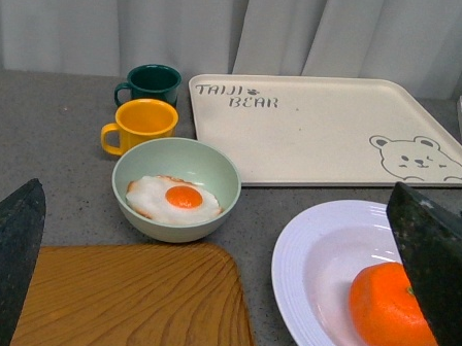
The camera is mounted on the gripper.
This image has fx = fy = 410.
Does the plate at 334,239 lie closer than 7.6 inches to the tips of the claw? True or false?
False.
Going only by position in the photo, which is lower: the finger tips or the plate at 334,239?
The plate at 334,239.
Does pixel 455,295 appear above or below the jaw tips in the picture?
Below.
